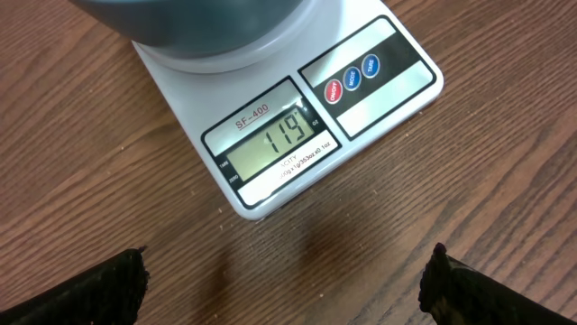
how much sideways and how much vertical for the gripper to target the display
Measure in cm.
left 0.3 and up 1.0
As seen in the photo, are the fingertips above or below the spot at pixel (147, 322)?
above
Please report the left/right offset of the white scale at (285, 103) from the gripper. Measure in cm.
left 0.2
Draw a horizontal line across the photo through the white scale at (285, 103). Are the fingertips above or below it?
below
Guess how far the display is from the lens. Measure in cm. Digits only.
17.7
